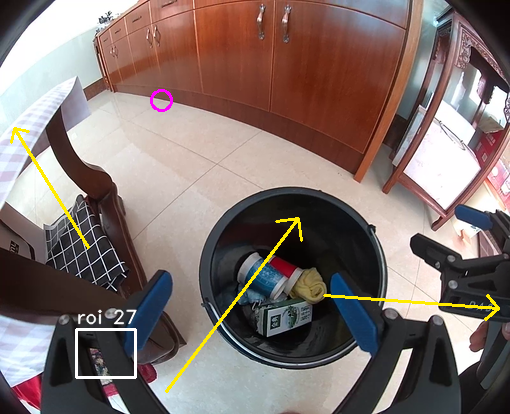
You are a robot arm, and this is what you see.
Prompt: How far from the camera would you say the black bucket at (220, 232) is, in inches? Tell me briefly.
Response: Depth: 9.5 inches.

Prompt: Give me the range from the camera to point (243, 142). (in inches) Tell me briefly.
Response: Somewhere near 28.6 inches.

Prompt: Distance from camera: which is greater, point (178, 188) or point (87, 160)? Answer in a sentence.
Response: I think point (87, 160).

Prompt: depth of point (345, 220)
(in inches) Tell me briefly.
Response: Close to 10.7 inches.

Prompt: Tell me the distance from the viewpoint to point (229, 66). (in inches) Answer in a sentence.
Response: I'd estimate 23.5 inches.

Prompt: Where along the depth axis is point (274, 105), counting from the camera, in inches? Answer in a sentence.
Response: I'd say 24.9 inches.

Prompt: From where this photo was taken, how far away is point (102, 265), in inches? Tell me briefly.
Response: Depth: 13.1 inches.

